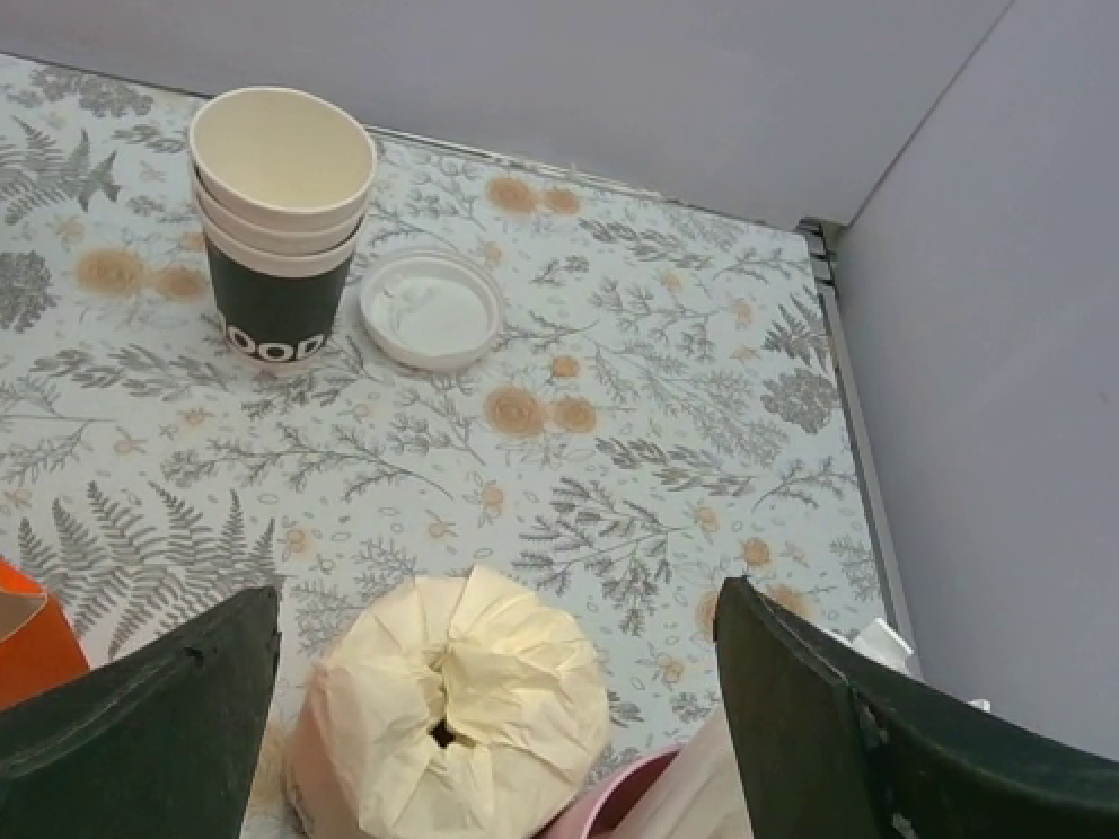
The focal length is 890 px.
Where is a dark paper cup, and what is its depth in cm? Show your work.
Location: (274, 298)
Endpoints: (215, 292), (339, 303)
Size in the image = sqrt((339 - 215)^2 + (303 - 292)^2) = 124 px
Actual size ≈ 6.6 cm
Depth = focal length * actual size / size in the image = 890 * 6.6 / 124 = 47.4 cm
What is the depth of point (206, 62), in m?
0.645
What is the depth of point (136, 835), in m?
0.093
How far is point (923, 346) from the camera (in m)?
0.633
